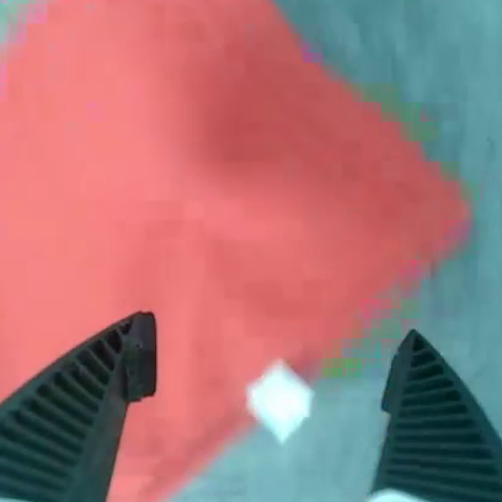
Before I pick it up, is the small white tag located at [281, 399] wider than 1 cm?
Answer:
yes
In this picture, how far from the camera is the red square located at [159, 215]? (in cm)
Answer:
19.8 cm
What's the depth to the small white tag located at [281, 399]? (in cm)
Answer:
20.3 cm
